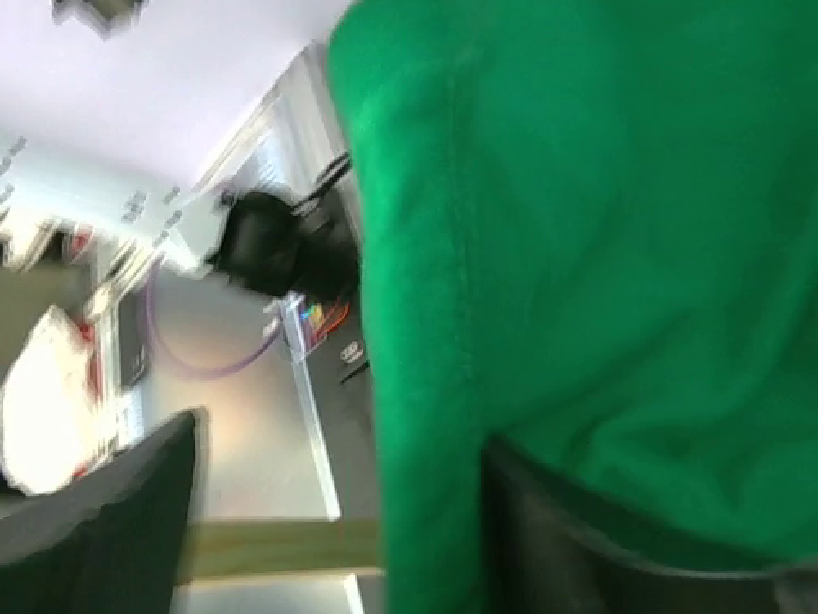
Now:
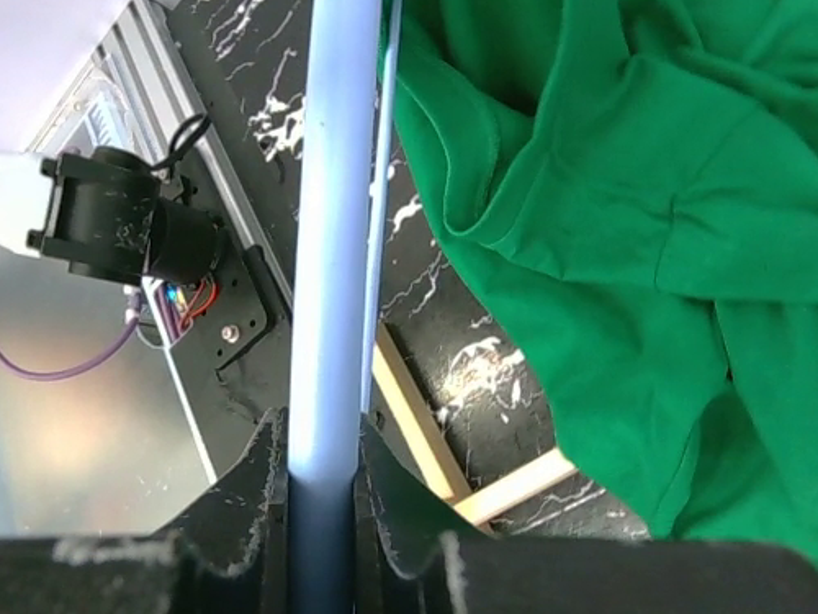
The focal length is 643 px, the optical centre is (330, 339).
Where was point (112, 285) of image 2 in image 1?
[259, 301]
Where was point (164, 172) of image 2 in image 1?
[313, 203]
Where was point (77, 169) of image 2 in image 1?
[237, 205]
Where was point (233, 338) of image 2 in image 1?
[356, 354]
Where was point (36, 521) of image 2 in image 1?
hidden
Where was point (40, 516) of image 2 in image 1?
hidden
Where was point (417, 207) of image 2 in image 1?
hidden
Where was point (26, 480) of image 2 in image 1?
hidden
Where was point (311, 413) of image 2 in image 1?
moved
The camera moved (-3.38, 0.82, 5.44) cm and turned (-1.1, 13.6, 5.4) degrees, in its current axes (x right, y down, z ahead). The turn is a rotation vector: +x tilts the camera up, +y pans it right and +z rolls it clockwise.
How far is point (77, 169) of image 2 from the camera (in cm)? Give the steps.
Same point in image 1: (237, 205)
Lens distortion: small
Corrected for the turn = (237, 205) rotated by (1.1, -13.6, -5.4) degrees = (58, 200)
Parallax in y = 200 − 169 = 31 px
Pixels from centre = 200 − 339 = -139 px
Depth = (focal length × move down − pixels from centre × move ahead) ÷ parallax = (643 × 0.82 − (-139) × 5.44) ÷ 31 = (527.26 − (-756.16)) ÷ 31 = 1283.42 ÷ 31 = 41.4 cm
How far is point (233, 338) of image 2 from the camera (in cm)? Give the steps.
Same point in image 1: (356, 354)
Lens distortion: small
Corrected for the turn = (356, 354) rotated by (1.1, -13.6, -5.4) degrees = (203, 347)
Parallax in x = 203 − 233 = -30 px
Pixels from centre = 203 − 330 = -127 px
Depth = (focal length × move right − pixels from centre × move ahead) ÷ parallax = (643 × (-3.38) − (-127) × 5.44) ÷ (-30) = (-2173.34 − (-690.88)) ÷ (-30) = -1482.46 ÷ (-30) = 49.4 cm
